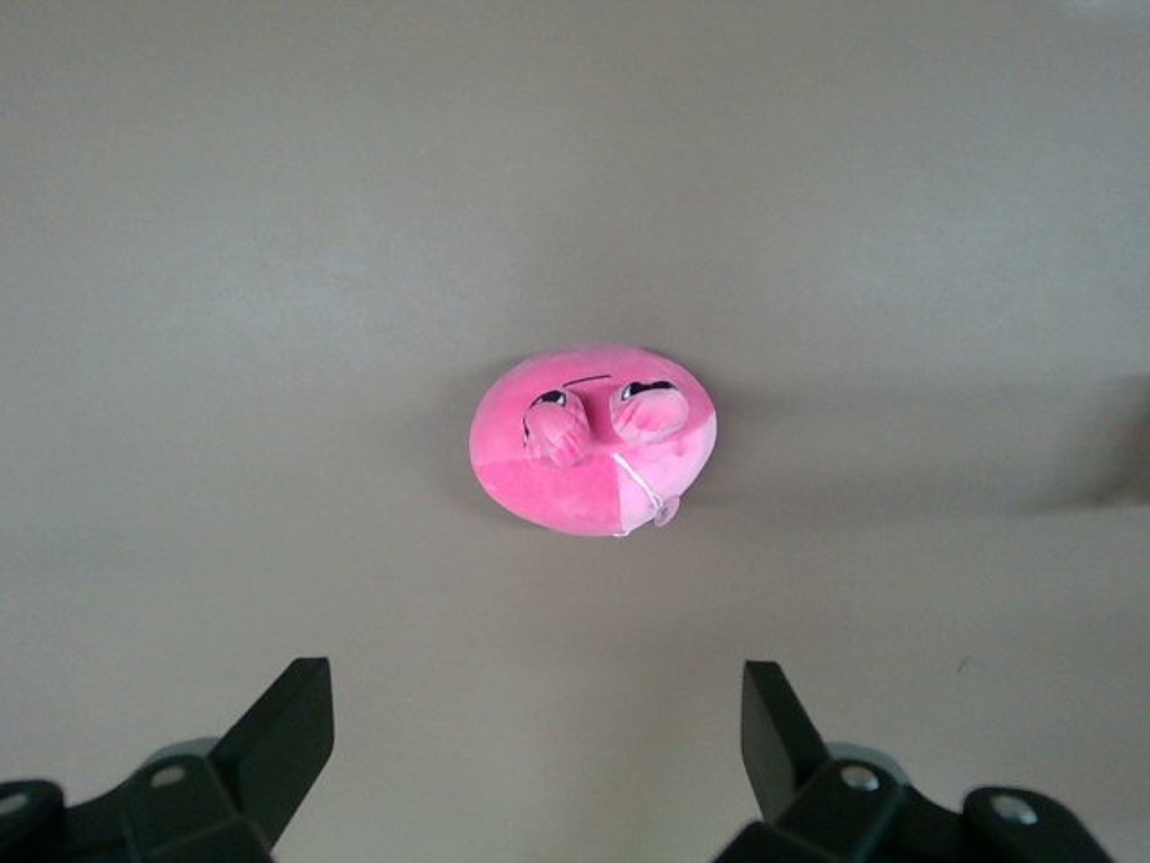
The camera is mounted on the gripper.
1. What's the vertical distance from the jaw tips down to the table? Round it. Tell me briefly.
The tips are 18 in up.
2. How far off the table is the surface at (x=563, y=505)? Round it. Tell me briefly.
Its height is 5 in.
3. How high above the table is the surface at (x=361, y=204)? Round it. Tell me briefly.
Its height is 0 in.
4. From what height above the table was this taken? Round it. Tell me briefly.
It's 24 in up.
